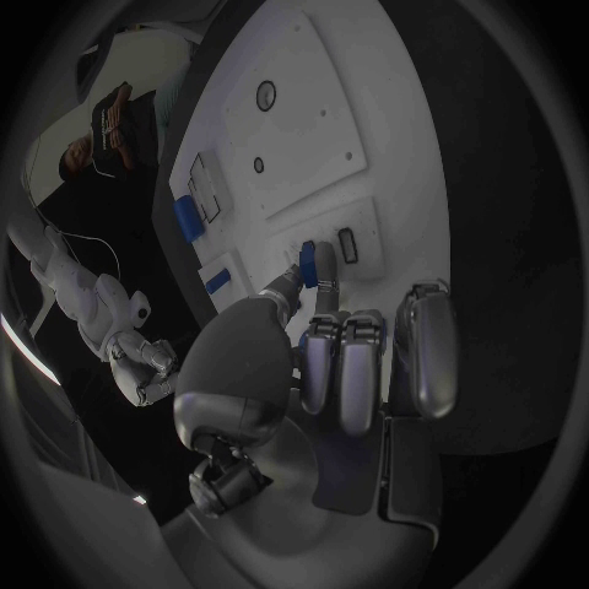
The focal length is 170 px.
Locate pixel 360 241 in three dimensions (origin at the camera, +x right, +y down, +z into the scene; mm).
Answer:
(47, -33, 120)

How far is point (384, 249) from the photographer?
11.9cm

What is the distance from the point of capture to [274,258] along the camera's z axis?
0.18 m

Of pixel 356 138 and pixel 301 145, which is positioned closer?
pixel 356 138

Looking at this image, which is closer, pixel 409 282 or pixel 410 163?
pixel 410 163

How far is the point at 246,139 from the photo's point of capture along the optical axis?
12.9 cm

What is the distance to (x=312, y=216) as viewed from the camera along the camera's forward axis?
14.2 cm

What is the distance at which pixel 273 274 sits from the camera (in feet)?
0.67

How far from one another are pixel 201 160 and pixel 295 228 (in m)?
0.14

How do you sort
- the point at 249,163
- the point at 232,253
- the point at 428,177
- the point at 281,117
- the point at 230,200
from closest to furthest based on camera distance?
the point at 428,177 < the point at 281,117 < the point at 249,163 < the point at 230,200 < the point at 232,253

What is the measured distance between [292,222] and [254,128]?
81 mm

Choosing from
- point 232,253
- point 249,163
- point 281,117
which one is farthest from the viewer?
point 232,253

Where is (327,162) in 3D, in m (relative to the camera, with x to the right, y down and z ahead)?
(0.021, -0.077, 0.106)

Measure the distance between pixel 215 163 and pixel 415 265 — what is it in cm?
22.9

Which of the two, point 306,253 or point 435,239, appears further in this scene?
point 306,253

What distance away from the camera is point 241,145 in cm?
13.5

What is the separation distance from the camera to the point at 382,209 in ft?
0.35

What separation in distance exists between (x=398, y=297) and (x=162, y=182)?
495 millimetres

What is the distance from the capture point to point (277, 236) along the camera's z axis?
163 millimetres

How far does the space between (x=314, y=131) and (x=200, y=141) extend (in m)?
0.18

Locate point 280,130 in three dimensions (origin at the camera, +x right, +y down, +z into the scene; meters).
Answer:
(-0.014, -0.106, 0.110)

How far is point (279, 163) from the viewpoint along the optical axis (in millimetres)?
125

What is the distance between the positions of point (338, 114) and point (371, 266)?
93 millimetres
